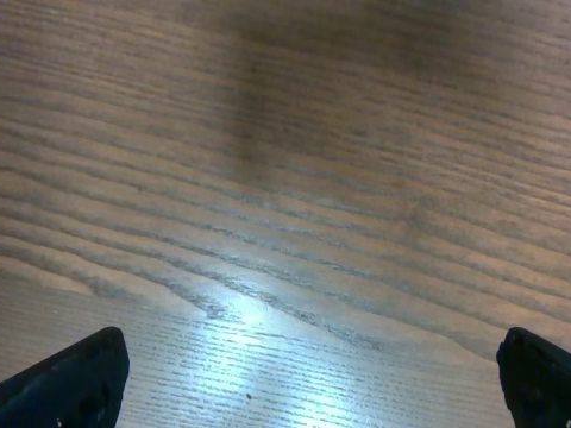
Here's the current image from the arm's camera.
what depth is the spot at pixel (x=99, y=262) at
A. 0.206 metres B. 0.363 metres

A. 0.206 metres

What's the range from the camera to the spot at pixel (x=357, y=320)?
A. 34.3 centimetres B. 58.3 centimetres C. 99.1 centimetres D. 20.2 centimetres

D. 20.2 centimetres

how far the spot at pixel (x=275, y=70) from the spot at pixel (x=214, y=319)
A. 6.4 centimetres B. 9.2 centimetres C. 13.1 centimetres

C. 13.1 centimetres

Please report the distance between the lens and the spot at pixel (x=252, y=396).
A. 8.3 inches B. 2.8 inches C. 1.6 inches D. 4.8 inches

A. 8.3 inches

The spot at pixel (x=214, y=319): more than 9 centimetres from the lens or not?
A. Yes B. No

A. Yes

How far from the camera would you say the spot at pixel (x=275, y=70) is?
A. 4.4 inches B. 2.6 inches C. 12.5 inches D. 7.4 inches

D. 7.4 inches

